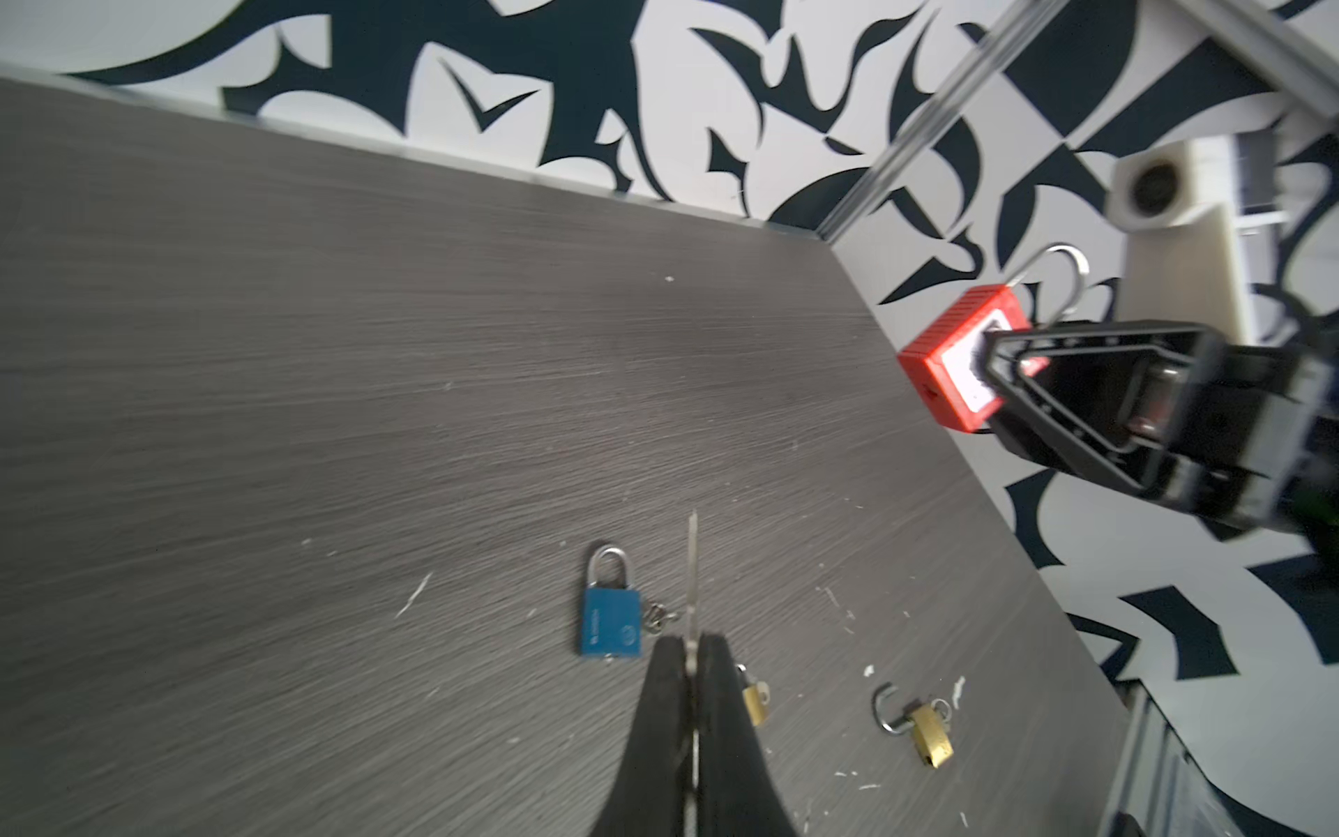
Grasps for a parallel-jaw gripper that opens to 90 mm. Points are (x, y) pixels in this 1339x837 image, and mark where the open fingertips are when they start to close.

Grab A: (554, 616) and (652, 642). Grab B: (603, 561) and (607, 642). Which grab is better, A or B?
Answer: A

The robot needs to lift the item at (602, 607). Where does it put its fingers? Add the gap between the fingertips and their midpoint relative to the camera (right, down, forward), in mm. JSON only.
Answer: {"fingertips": [[561, 597], [645, 601]], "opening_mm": 56, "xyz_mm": [-51, 118, 295]}

